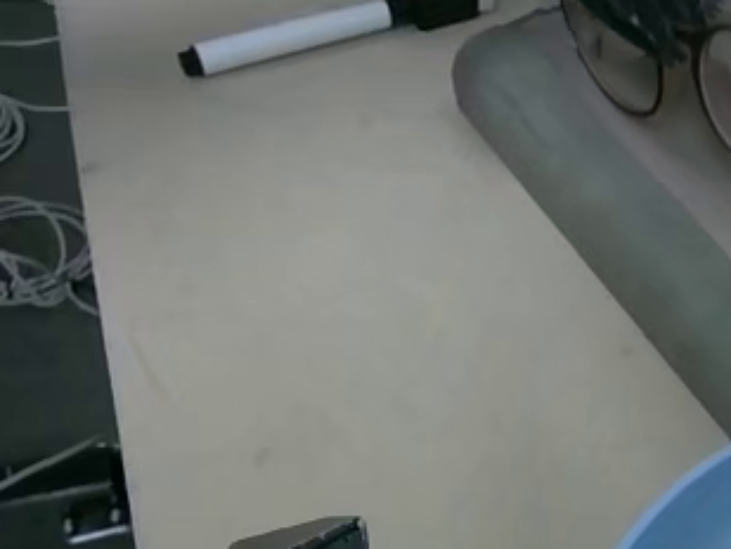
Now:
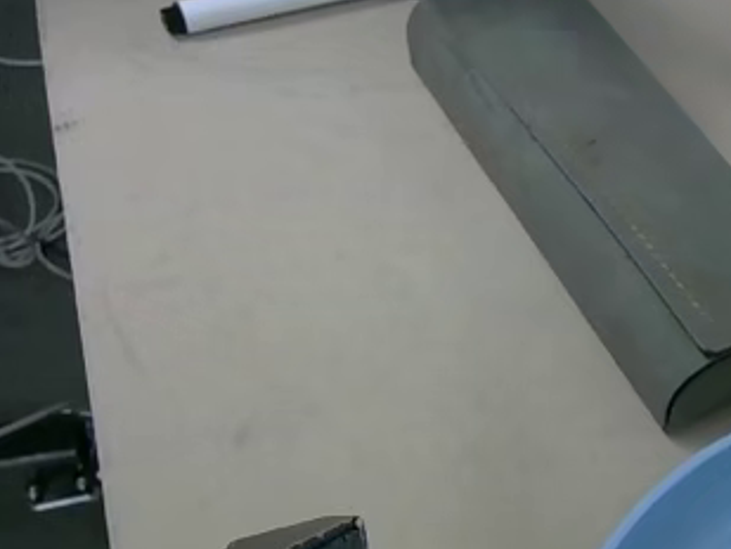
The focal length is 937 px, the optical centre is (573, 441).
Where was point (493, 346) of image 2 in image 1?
[505, 363]
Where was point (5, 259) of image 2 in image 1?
[37, 298]
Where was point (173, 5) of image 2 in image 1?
[190, 49]
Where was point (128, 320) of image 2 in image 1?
[154, 349]
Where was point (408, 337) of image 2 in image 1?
[422, 357]
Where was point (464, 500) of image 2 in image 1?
[480, 513]
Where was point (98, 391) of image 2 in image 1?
[124, 418]
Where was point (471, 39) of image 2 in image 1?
[477, 67]
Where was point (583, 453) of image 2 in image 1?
[595, 463]
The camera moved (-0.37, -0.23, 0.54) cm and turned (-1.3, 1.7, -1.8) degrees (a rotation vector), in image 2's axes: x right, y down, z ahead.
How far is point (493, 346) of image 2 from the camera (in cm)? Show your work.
Match in image 1: (505, 363)
Lens distortion: small
Corrected for the turn = (505, 363) rotated by (1.3, -1.7, 1.8) degrees = (480, 339)
Shift in x = 480 − 493 = -13 px
Pixels from centre = 480 − 573 = -93 px
Depth = (focal length × move right − pixels from centre × move ahead) ÷ shift = (937 × (-0.37) − (-93) × 0.54) ÷ (-13) = (-346.69 − (-50.22)) ÷ (-13) = -296.47 ÷ (-13) = 22.8 cm
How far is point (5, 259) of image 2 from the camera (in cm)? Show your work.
Match in image 1: (37, 298)
Lens distortion: too large to triangulate
Depth ≈ 104.9 cm
